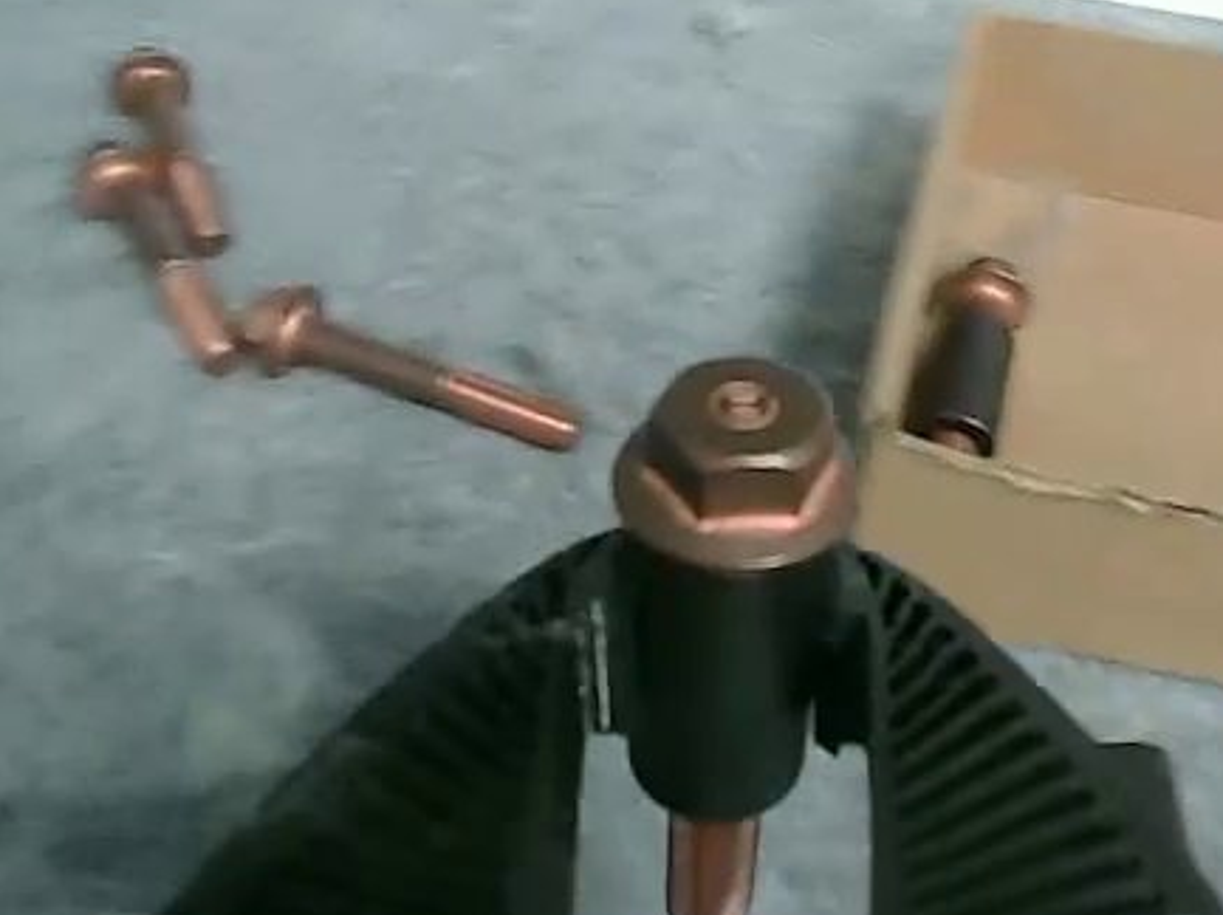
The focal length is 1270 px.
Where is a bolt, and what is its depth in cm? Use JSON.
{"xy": [286, 326], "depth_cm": 26.7}
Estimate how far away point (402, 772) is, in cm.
9.0
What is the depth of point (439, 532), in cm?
24.5
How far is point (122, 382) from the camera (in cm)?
26.6
